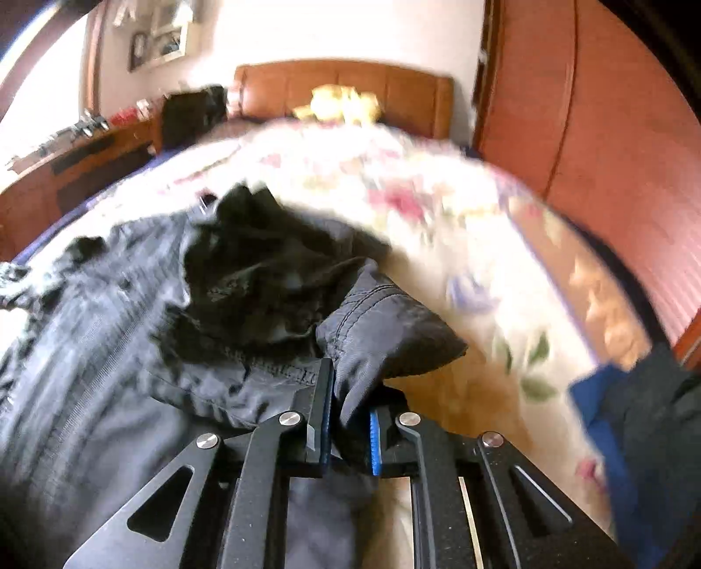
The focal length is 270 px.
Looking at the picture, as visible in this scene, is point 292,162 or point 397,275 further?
point 292,162

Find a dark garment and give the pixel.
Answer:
(657, 394)

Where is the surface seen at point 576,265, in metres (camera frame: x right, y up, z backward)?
(0.408, 0.053, -0.364)

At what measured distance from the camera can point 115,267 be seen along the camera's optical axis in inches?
10.40

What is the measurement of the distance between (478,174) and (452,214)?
1.003 ft

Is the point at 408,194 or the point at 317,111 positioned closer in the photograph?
the point at 408,194

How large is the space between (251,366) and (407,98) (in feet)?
5.615

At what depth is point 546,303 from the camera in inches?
12.99

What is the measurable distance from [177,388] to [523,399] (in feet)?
1.020

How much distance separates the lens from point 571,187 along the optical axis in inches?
23.51

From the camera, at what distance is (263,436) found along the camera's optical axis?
65 mm

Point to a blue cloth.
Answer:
(600, 420)

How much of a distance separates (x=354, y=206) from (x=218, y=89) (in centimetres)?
135.8

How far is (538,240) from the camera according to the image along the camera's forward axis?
0.435 meters

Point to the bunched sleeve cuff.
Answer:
(386, 337)

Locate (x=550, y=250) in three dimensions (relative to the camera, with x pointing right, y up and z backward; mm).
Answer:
(379, 85, -407)

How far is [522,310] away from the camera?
32.3cm

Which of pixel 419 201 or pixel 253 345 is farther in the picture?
pixel 419 201

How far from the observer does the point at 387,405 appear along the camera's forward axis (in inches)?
3.34

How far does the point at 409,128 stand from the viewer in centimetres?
139.4
